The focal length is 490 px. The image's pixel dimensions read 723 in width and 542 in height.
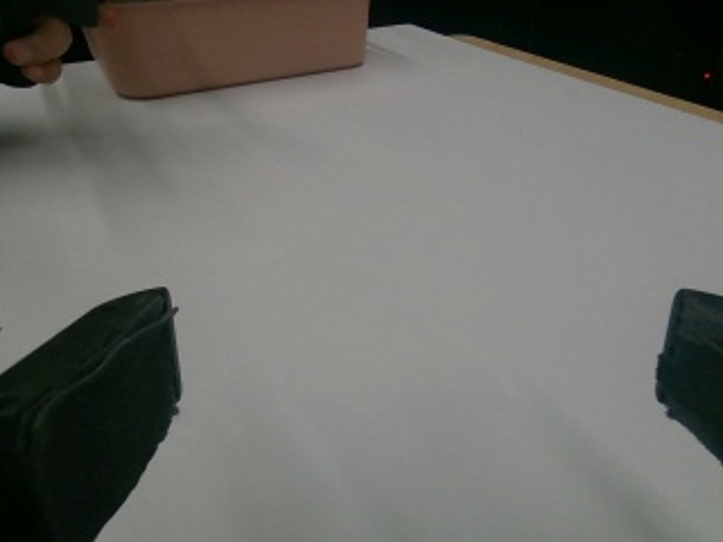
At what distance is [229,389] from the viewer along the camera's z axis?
178 mm

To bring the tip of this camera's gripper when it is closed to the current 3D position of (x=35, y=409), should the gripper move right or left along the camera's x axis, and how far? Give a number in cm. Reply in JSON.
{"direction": "left", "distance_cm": 4.9}

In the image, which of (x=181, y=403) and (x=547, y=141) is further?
(x=547, y=141)

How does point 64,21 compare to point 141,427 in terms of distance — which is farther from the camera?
point 64,21

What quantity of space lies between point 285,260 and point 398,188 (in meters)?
0.100

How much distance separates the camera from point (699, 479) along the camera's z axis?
0.151 m

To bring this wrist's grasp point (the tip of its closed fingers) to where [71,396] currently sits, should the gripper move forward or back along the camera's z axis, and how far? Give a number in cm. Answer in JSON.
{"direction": "back", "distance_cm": 5.2}

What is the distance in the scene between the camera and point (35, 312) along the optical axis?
209 mm

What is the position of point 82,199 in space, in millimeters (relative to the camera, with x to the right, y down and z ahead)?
(-159, -41, 283)

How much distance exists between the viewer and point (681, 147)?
376 millimetres

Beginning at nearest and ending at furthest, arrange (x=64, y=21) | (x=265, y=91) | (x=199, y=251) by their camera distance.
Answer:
(x=199, y=251) < (x=64, y=21) < (x=265, y=91)

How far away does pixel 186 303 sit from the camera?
214 millimetres

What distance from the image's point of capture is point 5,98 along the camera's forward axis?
16.19 inches

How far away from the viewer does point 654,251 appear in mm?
260

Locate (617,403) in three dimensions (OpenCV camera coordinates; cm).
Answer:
(9.2, 4.7, 17.3)

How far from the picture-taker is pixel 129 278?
8.96 inches

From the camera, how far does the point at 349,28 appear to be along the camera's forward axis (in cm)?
47.2

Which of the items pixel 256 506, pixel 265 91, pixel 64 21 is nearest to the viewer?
pixel 256 506

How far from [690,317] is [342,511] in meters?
0.107

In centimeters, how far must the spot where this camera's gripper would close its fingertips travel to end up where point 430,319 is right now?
10.0

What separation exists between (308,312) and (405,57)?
0.441 m

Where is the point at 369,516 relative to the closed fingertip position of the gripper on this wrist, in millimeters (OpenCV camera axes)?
(-9, 62, 28)

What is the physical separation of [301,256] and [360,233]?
37mm

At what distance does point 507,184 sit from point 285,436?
0.740 feet

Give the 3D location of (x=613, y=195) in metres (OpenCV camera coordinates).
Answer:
(0.162, -0.048, 0.309)

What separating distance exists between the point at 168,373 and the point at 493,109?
0.411 meters

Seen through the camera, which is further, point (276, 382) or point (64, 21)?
point (64, 21)
